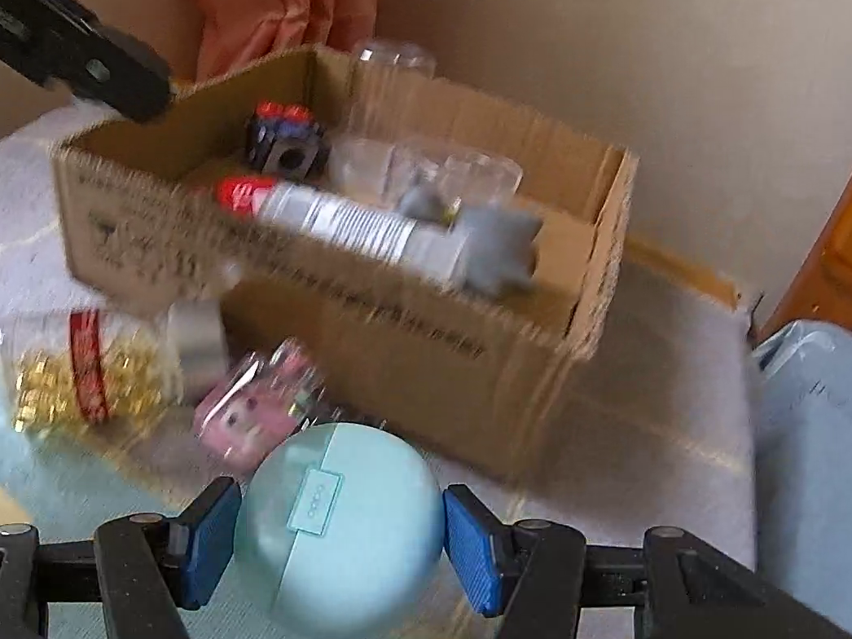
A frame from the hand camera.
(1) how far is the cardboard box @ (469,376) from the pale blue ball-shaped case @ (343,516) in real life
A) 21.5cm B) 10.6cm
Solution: B
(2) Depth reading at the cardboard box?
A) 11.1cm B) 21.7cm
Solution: B
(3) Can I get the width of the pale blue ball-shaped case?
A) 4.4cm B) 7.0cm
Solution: A
